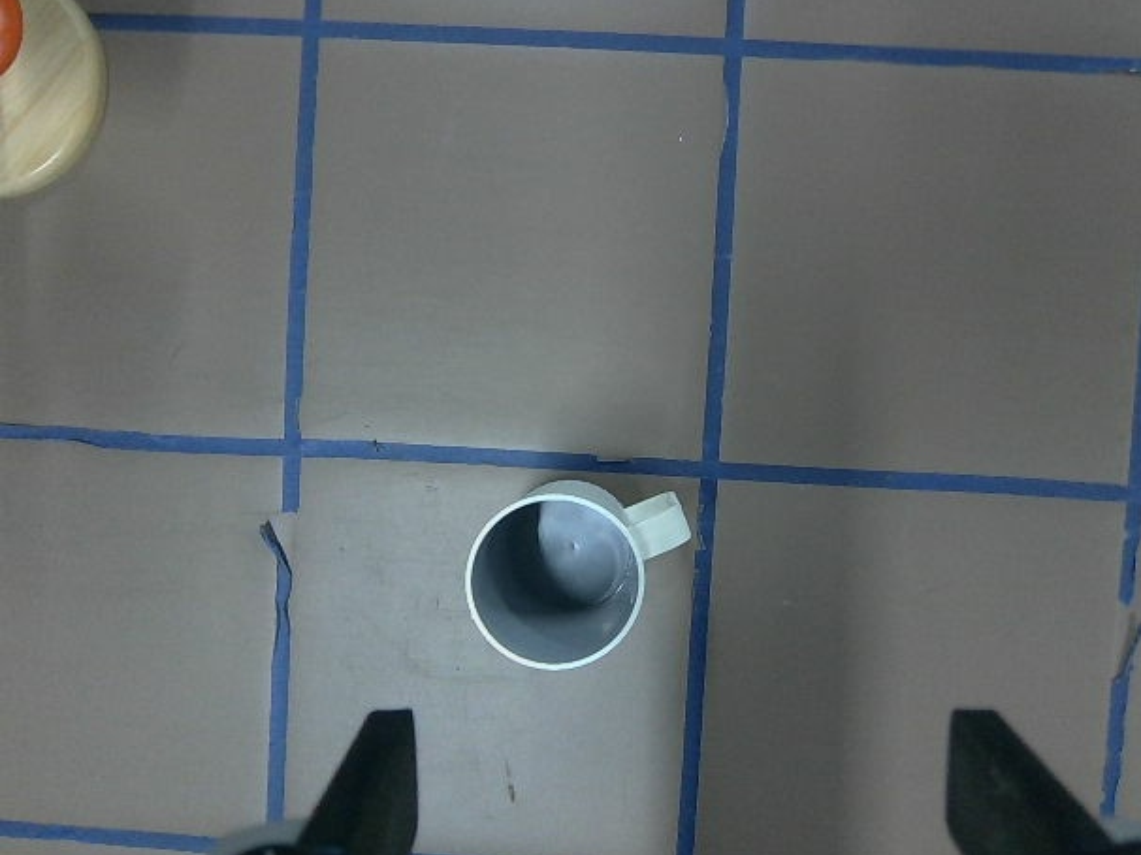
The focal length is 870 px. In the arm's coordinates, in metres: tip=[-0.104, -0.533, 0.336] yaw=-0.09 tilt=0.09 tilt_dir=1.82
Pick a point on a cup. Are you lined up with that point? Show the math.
Cup: at (554, 575)
Spot straight below the gripper: (649, 519)
Error right in the picture ≈ -0.053 m
Error up in the picture ≈ -0.042 m
Picture right, in the arm's axes = (cos(yaw), sin(yaw)) = (cos(-0.09), sin(-0.09)) = (0.996, -0.090)
Picture up, in the arm's axes = (-sin(yaw), cos(yaw)) = (0.090, 0.996)
Move = error right * picture right + error up * picture up = -0.053 * (0.996, -0.090) + (-0.042) * (0.090, 0.996) = (-0.057, -0.037) m
New position = tip + move = (-0.104, -0.533) + (-0.057, -0.037) = (-0.161, -0.570) m
Length of the move = sqrt((-0.057)^2 + (-0.037)^2) = 0.068 m
Lined up (within 0.02 m)? 0.068 >= 0.02, so no
